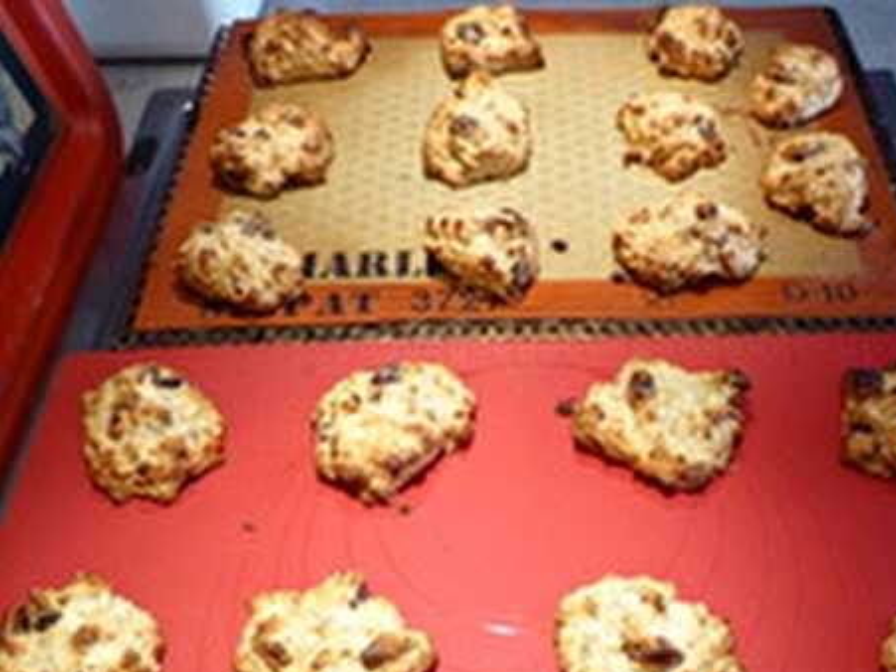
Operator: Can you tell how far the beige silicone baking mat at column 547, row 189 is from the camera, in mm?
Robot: 871
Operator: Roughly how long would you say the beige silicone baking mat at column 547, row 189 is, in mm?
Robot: 360
